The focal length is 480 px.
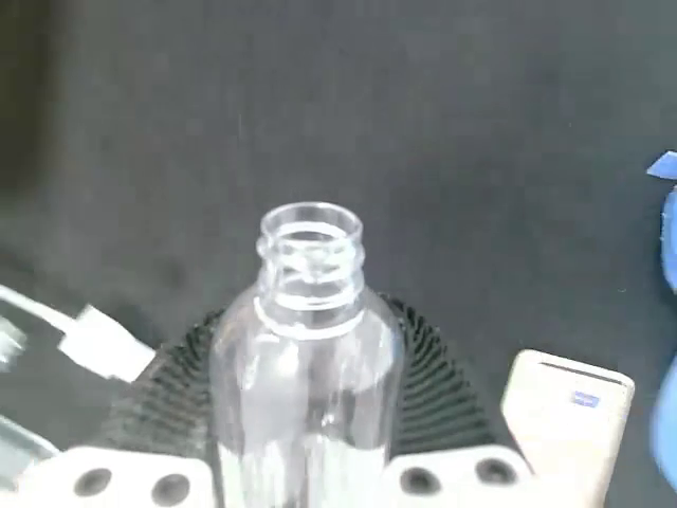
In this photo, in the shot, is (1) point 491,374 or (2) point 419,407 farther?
(1) point 491,374

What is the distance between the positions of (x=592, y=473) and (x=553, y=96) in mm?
231

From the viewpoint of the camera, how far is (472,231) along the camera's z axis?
0.265 m

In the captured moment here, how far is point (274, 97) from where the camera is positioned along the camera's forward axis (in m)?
0.235

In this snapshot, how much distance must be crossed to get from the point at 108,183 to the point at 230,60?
0.081 metres

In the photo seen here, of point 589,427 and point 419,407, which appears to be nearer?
point 419,407

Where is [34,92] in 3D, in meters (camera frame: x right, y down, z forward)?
(-0.140, -0.072, 0.213)

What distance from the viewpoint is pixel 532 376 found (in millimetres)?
283

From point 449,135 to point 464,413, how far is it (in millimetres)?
193

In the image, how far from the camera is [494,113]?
260mm

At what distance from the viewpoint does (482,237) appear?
0.267 metres

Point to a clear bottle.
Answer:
(307, 349)

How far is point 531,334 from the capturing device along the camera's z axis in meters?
0.280

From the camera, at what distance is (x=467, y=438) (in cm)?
8.7

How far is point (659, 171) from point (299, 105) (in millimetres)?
218

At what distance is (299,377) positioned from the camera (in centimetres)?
10.1

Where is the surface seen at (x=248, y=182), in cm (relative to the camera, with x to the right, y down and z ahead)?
(-4.9, -3.6, 23.6)
